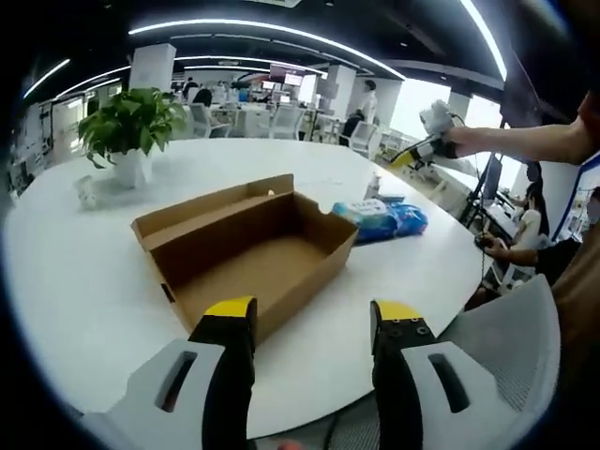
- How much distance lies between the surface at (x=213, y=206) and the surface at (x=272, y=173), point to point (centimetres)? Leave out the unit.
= 29.8
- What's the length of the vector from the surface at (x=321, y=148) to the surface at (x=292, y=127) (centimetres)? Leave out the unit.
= 183.9
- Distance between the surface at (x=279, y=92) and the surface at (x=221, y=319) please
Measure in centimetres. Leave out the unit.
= 386.9
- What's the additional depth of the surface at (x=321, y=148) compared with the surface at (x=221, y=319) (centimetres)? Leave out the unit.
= 103.9
